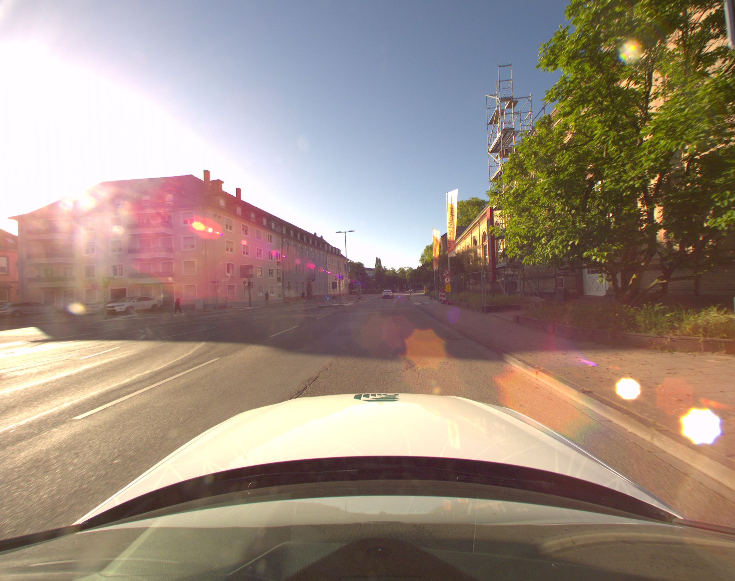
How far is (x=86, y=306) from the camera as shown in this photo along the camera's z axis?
26.1 metres

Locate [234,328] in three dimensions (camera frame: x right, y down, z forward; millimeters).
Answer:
(-6063, 1713, 12065)

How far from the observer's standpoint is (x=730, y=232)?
17.9 ft

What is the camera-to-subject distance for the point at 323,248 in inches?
2587

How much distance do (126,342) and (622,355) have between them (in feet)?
45.3

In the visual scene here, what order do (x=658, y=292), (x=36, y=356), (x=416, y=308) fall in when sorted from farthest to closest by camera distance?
(x=416, y=308)
(x=36, y=356)
(x=658, y=292)

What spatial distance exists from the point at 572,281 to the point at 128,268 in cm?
4118

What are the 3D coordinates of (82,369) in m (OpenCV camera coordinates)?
(-6.27, 1.71, 5.93)

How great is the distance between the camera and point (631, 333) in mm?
5883

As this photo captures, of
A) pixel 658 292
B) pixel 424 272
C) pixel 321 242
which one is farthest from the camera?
pixel 321 242

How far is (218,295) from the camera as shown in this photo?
31312mm

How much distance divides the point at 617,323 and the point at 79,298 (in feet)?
153

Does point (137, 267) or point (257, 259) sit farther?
point (257, 259)

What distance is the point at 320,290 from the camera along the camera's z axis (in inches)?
2494

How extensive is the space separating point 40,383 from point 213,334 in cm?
531

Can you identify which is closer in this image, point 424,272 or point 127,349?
point 127,349

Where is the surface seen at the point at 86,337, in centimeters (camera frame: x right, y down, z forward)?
(-1169, 197, 1124)

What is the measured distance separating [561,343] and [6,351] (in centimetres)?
1626

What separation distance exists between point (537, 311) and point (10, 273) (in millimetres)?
59073

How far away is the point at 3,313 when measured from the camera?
26.7m

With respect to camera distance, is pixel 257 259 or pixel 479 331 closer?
pixel 479 331

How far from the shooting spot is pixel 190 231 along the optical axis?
3018 centimetres

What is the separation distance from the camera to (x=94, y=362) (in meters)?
6.63
